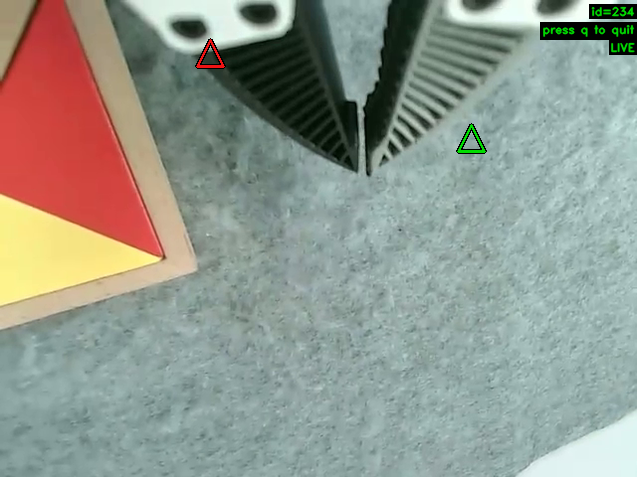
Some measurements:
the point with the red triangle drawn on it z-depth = 8.0 cm
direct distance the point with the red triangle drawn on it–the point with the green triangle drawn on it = 13.3 cm
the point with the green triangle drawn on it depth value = 18.5 cm
